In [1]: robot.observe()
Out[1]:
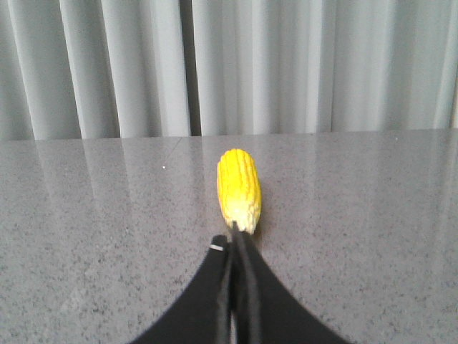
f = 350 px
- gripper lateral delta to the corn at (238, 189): Right by 8 millimeters.
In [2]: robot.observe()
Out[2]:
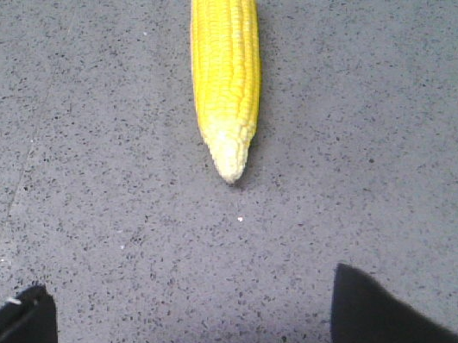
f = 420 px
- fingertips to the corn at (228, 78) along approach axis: 188 millimeters.
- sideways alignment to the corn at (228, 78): Right by 21 millimeters.
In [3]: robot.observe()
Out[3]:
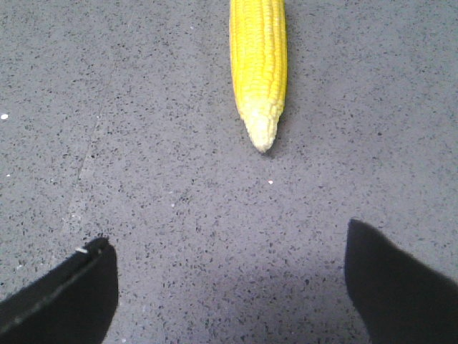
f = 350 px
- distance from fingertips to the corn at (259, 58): 200 millimeters.
